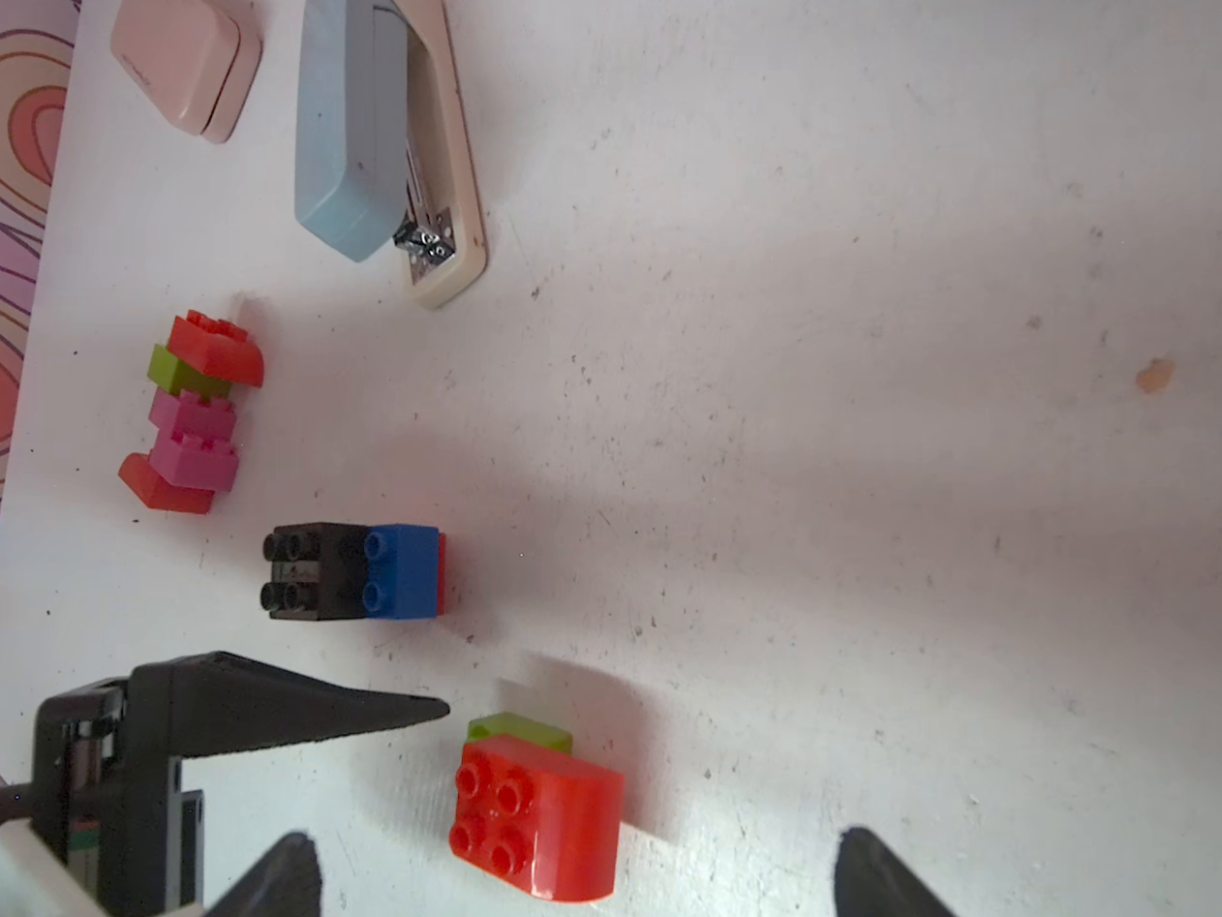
1. Does the blue brick at pixel <402, 547> fit in 6 cm of space side to side?
Yep
2. distance camera the lime green brick at pixel <505, 724>
23.4 cm
